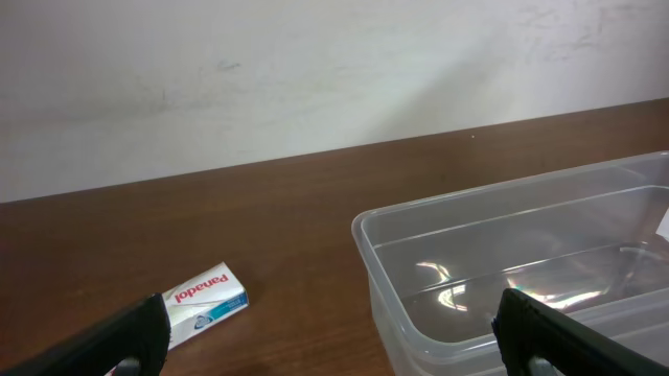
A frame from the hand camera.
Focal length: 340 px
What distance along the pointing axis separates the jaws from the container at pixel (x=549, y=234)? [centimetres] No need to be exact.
20 cm
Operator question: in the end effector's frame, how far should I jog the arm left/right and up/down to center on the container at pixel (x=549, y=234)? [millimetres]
204 mm right / 109 mm down
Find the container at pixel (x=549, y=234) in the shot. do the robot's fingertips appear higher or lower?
lower
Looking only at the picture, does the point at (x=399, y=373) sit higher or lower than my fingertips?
lower
